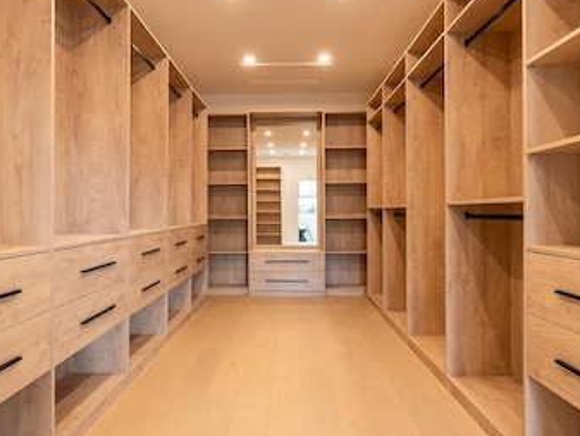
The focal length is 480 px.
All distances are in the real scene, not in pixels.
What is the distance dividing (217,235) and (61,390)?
3.62 m

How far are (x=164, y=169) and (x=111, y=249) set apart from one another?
48.2 inches

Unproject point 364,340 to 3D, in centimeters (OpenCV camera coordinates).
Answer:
(55, 92, 371)

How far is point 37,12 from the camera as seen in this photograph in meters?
1.78

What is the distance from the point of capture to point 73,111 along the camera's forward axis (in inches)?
104

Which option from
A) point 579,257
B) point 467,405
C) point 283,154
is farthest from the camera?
point 283,154

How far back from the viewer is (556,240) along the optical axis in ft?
6.03

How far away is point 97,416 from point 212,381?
71cm

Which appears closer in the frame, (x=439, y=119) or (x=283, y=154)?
(x=439, y=119)

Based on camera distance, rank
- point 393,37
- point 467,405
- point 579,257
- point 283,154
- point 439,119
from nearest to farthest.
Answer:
point 579,257, point 467,405, point 439,119, point 393,37, point 283,154

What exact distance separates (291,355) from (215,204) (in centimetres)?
306

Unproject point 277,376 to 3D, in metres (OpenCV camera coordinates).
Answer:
(-0.08, 0.92, 2.85)

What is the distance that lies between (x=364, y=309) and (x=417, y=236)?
1.59 meters

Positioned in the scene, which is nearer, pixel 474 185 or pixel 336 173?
pixel 474 185

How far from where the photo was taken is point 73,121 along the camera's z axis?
2.64 m

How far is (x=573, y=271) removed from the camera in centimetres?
159

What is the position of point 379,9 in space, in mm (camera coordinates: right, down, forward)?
(678, -1600, 3687)

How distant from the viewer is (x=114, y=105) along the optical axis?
2.61 metres

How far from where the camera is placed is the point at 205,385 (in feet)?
8.86

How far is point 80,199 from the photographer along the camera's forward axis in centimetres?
264

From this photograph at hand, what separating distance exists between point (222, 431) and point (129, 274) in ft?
3.45

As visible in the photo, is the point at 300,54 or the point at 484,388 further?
the point at 300,54

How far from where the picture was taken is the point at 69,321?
1964 mm
